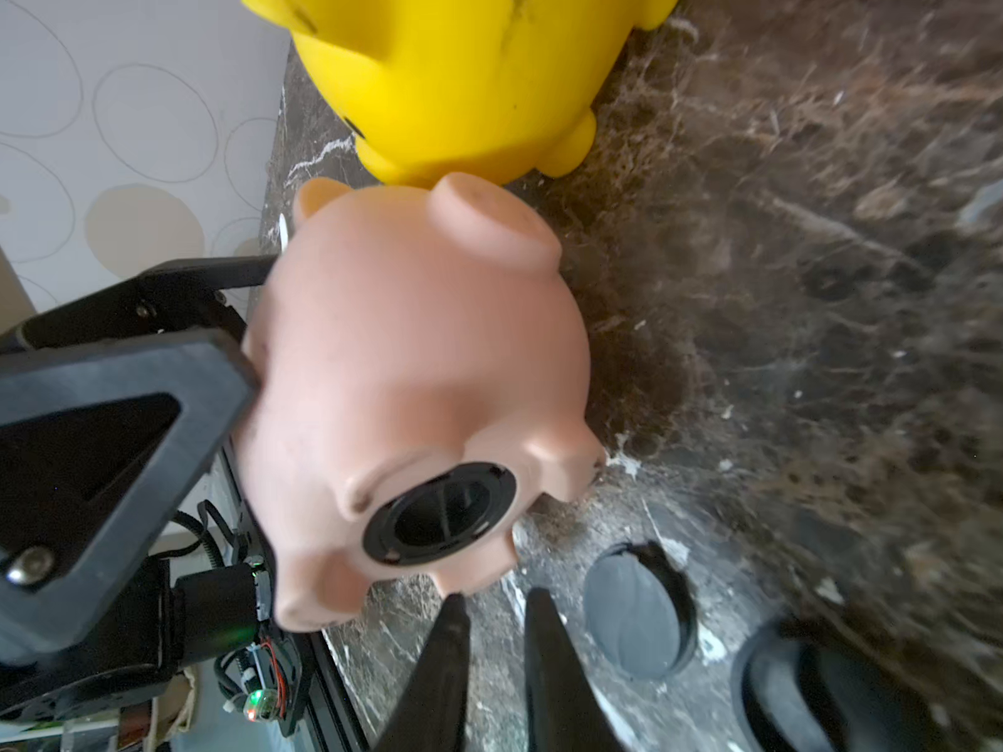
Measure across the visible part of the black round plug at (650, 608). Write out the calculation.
Physical size ≈ 3.5 cm
Opposite edges: (587, 626), (690, 597)
Apparent size = √((690 − 587)² + (626 − 597)²) = 107 px
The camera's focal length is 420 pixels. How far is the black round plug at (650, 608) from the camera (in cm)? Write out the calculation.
Distance from the camera = focal length × physical size ÷ apparent size = 420 × 3.5 ÷ 107 = 13.7 cm
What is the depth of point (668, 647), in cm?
11.9
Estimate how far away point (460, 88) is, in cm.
11.2
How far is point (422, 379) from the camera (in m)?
0.088
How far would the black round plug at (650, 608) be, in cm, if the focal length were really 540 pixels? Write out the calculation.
Distance from the camera = focal length × physical size ÷ apparent size = 540 × 3.5 ÷ 107 = 17.7 cm
